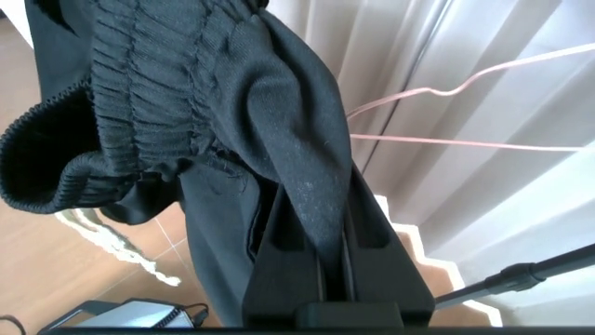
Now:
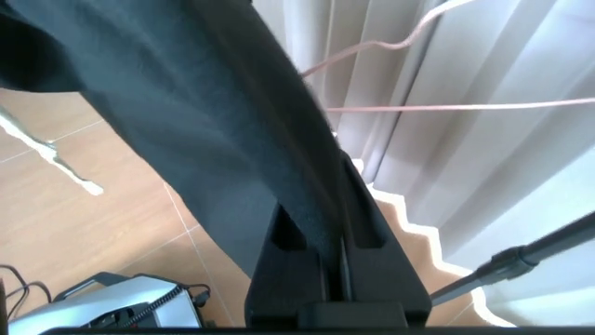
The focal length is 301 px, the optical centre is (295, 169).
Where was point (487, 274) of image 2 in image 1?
[496, 286]
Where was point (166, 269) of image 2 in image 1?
[155, 289]
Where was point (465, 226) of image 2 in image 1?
[444, 226]
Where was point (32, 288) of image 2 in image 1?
[1, 323]
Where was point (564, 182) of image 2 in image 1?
[537, 189]
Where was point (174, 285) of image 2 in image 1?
[171, 307]
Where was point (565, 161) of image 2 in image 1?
[538, 171]
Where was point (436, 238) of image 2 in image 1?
[415, 237]
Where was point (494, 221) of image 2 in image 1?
[472, 221]
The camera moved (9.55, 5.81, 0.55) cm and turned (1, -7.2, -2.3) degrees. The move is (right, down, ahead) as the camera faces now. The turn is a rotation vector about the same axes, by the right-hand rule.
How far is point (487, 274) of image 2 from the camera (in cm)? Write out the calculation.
In image 1: (496, 286)
Lens distortion: small
With the camera's turn undone = (496, 286) rotated by (-1, 7.2, 2.3) degrees = (552, 314)
Disparity in x = 552 - 487 = 65 px
Pixels from centre = 552 - 295 = 257 px
Depth = (focal length × move right - pixels from centre × move ahead) / disparity = (301 × 9.55 - 257 × 0.55) / 65 = (2874.55 - 141.35) / 65 = 2733.2 / 65 = 42.0 cm
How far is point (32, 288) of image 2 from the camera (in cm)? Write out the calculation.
In image 1: (1, 323)
Lens distortion: small
With the camera's turn undone = (1, 323) rotated by (-1, 7.2, 2.3) degrees = (60, 303)
Disparity in x = 60 - 32 = 28 px
Pixels from centre = 60 - 295 = -235 px
Depth = (focal length × move right - pixels from centre × move ahead) / disparity = (301 × 9.55 - (-235) × 0.55) / 28 = (2874.55 - (-129.25)) / 28 = 3003.8 / 28 = 107.3 cm
